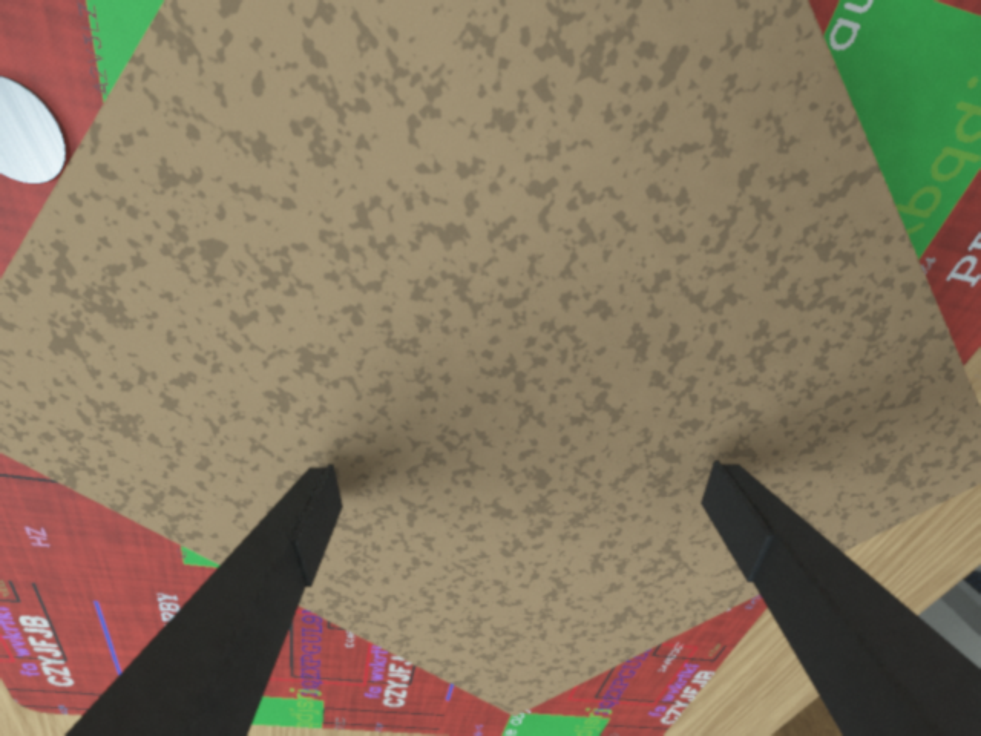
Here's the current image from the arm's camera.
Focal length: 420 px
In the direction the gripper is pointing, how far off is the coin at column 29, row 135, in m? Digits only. 0.037
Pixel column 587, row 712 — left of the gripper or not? Nope
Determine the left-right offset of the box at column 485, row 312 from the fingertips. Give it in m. left by 0.011
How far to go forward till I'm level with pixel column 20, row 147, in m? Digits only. 0.037
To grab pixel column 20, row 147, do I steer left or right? left
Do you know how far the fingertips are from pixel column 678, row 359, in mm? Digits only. 54
